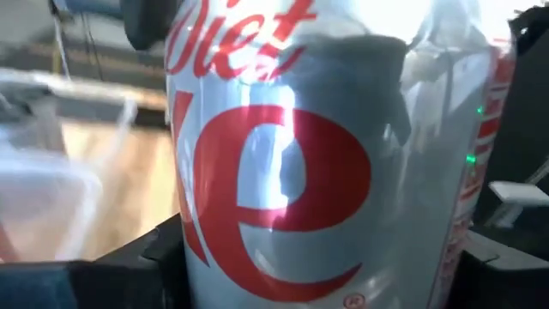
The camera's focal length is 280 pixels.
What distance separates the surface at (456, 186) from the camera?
0.058 m.
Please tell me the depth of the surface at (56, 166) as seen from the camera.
0.306 m.
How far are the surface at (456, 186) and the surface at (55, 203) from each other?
0.413 m.
